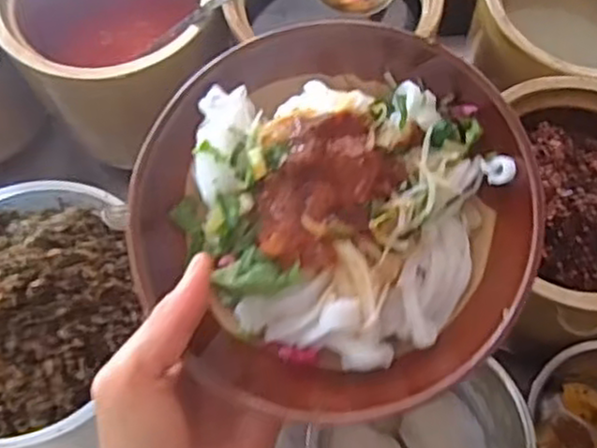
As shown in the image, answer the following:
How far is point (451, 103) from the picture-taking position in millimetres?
343

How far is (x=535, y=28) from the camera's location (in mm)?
554

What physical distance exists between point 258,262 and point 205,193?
0.04 metres

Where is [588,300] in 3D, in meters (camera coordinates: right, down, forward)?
(0.173, 0.045, 0.416)

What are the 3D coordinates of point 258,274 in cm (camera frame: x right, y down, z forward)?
(-1.6, 2.0, 31.7)

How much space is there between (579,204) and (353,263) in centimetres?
20.0

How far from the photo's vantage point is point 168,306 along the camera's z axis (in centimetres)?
30.5

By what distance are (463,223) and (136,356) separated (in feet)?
0.52

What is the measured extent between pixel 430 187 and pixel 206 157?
10.5 centimetres

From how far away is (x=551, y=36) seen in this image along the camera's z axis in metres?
0.55

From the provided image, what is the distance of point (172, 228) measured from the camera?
1.149 ft

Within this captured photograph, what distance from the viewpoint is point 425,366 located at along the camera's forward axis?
328mm

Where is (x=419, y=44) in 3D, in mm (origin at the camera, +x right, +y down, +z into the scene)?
(60, -89, 340)

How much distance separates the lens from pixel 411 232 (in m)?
0.32

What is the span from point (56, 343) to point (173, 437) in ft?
0.49

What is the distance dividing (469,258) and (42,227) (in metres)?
0.27

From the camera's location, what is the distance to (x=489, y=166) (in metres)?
0.33

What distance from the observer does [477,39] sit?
0.57 m
